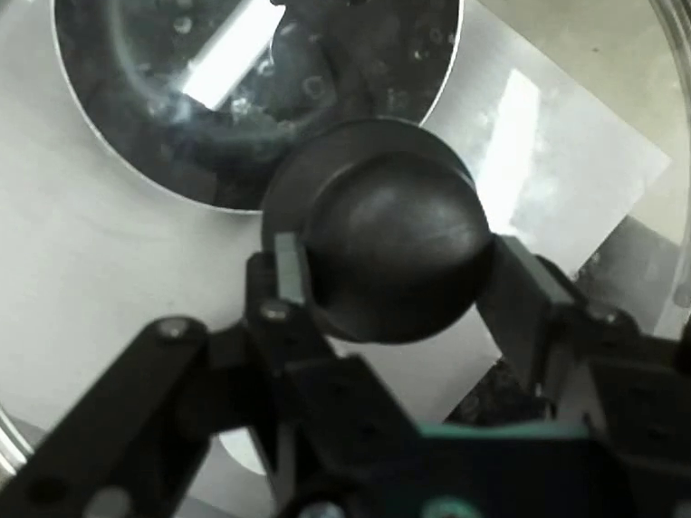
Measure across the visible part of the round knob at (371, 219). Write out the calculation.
Real span ≈ 5.8 cm
Edges: (312, 141), (451, 324)
Apparent span = √((451 - 312)² + (324 - 141)²) = 230 px
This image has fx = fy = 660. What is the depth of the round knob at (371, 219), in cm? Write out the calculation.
Depth = focal length · real span / apparent span = 660 · 5.8 / 230 = 16.6 cm
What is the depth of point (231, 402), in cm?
11.7
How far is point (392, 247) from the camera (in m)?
0.15
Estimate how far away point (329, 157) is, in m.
0.17
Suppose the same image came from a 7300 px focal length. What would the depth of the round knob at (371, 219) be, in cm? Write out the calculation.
Depth = focal length · real span / apparent span = 7300 · 5.8 / 230 = 184.1 cm
